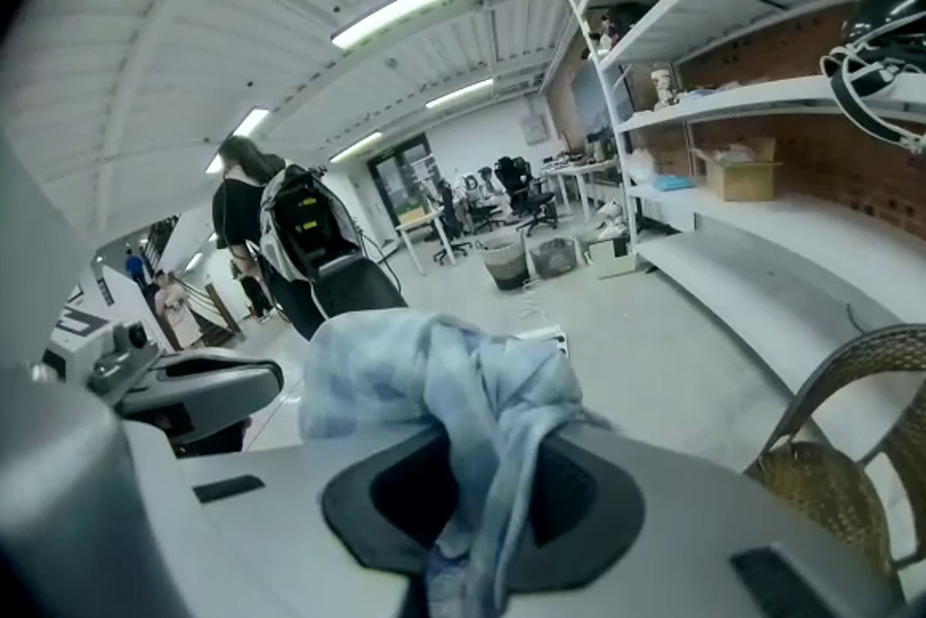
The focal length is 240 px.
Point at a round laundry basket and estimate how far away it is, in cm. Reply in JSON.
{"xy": [503, 253], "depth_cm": 188.3}
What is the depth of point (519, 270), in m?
2.010
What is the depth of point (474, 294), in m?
2.258
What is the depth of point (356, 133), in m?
3.786
